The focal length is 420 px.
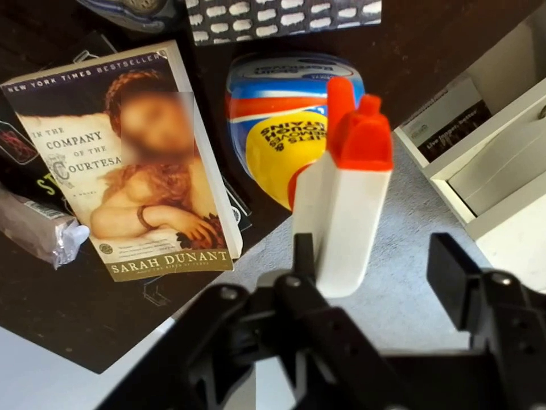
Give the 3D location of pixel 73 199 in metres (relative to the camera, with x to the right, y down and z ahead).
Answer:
(-0.175, -0.005, 0.379)

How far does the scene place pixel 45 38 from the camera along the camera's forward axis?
1.179 ft

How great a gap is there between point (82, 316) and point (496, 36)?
540 mm

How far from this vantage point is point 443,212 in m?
1.537

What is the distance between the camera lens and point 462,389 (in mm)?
83

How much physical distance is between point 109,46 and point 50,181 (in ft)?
0.456

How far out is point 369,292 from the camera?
1.721m

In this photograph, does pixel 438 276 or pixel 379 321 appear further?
pixel 379 321

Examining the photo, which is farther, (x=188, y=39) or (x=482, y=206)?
(x=482, y=206)

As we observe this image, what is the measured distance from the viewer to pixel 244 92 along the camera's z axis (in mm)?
278

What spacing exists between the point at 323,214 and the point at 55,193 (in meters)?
0.332

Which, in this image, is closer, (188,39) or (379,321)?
(188,39)

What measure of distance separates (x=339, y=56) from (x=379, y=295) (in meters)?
1.510

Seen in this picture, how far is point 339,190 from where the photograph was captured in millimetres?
143

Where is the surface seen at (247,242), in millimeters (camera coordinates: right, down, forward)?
(-28, 42, 468)

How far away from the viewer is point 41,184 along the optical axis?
39.8cm

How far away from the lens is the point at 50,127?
34.3 centimetres
